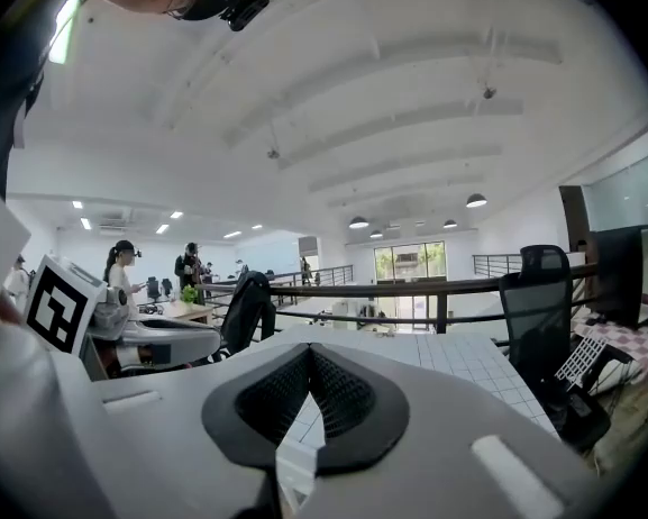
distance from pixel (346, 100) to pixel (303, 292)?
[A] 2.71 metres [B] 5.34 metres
A
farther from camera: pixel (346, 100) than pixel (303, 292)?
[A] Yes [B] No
A
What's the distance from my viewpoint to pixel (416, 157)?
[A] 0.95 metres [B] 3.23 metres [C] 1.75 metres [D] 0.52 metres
B
